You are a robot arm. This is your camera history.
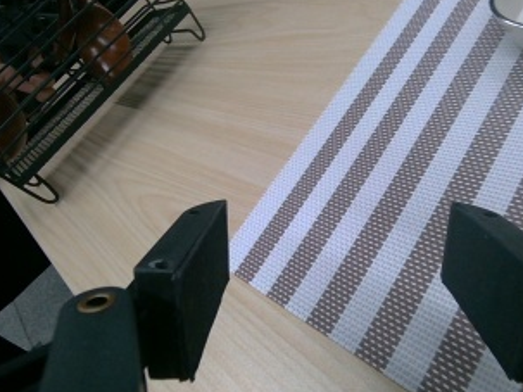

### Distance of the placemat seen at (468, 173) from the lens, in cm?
13.4 cm, roughly.

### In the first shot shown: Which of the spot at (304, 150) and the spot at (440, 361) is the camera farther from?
the spot at (304, 150)

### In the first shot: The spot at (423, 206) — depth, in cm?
Roughly 13.8 cm from the viewpoint.

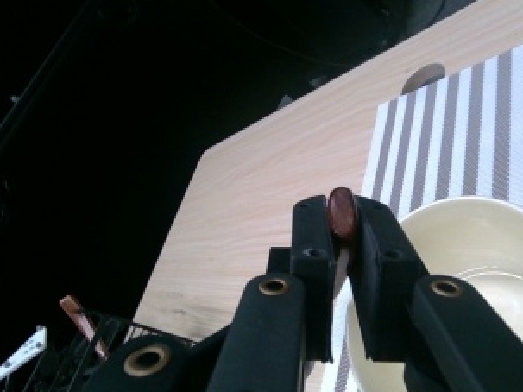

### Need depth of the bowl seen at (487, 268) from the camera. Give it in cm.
I'd say 21.2 cm.

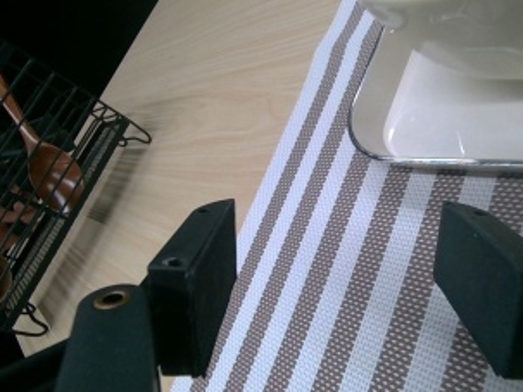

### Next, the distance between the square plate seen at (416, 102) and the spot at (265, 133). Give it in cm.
Approximately 10.5 cm.

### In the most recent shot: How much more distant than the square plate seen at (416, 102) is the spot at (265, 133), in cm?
8.1 cm, approximately.

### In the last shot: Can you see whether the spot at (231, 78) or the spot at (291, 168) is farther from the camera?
The spot at (231, 78), it's more distant.

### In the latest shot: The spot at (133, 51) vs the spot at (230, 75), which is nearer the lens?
the spot at (230, 75)

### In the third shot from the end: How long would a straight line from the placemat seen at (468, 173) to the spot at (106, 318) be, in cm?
That's roughly 12.9 cm.

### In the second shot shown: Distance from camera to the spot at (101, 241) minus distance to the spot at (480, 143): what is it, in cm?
The spot at (101, 241) sits 94.6 cm further back.

